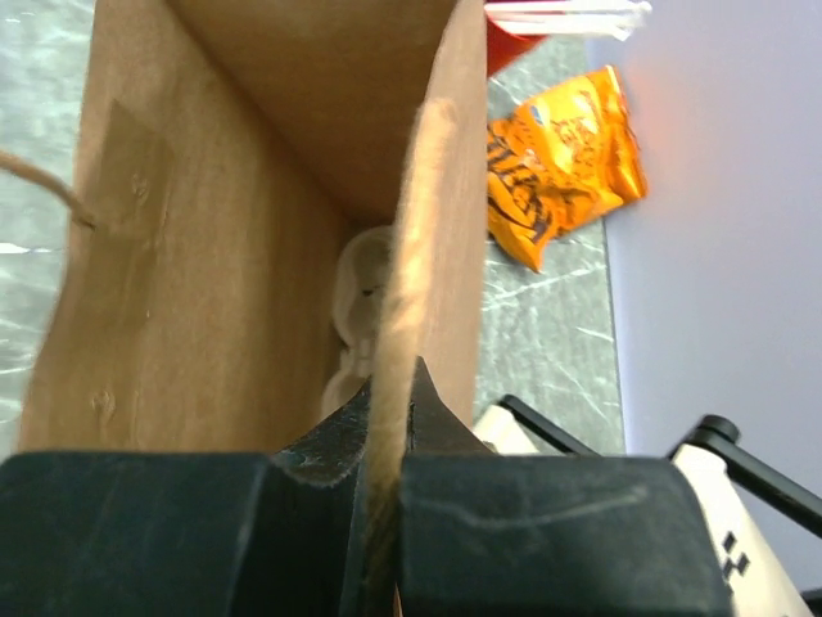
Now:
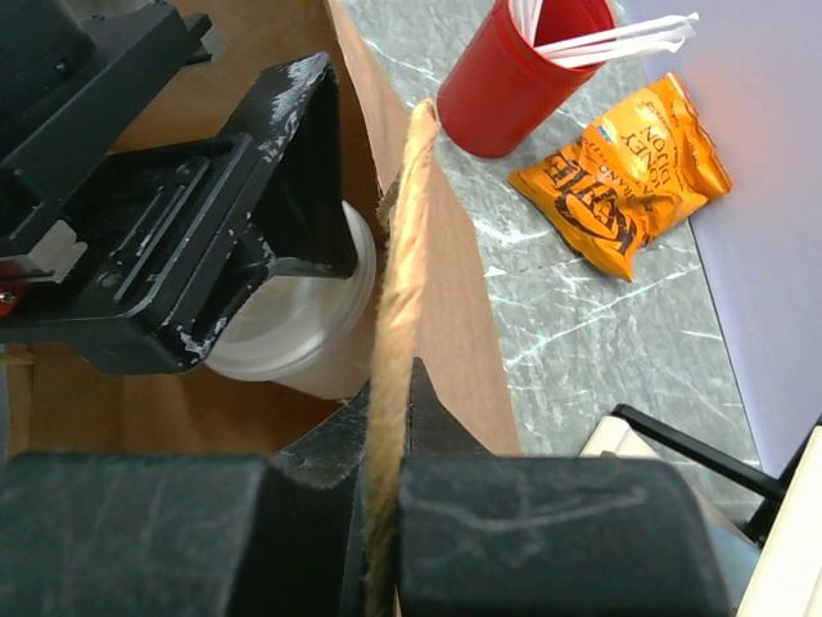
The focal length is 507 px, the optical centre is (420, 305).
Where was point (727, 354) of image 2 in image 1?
[615, 355]
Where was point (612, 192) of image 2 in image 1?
[534, 177]
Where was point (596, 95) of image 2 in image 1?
[536, 73]
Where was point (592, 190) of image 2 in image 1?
[515, 172]
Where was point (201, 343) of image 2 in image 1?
moved
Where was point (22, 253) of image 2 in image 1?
moved
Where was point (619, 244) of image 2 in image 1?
[533, 233]
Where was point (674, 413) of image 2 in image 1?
[558, 407]
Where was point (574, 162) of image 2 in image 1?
[502, 139]
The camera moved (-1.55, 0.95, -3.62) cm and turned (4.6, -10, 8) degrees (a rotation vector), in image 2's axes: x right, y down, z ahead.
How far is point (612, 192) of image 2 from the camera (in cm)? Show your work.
Same point in image 1: (534, 177)
Lens distortion: small
Without the rotation = (534, 177) rotated by (-4.6, 10, -8) degrees = (611, 193)
Parallax in x = 611 − 612 = -1 px, too small to triangulate
Estimated depth ≈ 52.3 cm
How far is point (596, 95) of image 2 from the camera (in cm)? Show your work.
Same point in image 1: (536, 73)
Lens distortion: small
Without the rotation = (536, 73) rotated by (-4.6, 10, -8) degrees = (596, 90)
Parallax in y = 90 − 95 = -5 px, too small to triangulate
Estimated depth ≈ 61.4 cm
